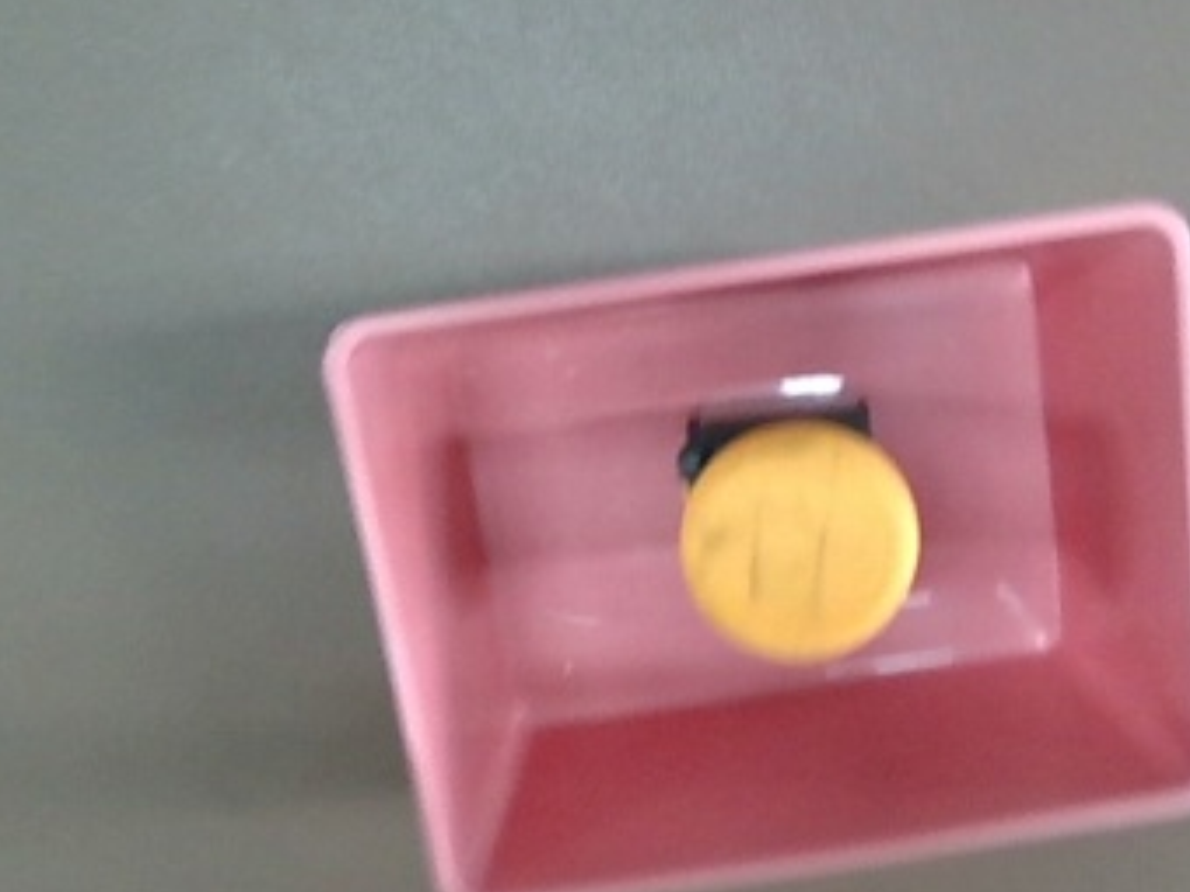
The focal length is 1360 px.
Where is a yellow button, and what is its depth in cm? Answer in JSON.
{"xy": [803, 543], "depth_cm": 21.9}
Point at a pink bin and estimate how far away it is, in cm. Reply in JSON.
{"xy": [600, 753], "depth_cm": 29.2}
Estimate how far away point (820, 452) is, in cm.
21.7
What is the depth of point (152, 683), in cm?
30.1
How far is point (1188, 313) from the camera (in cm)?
22.6
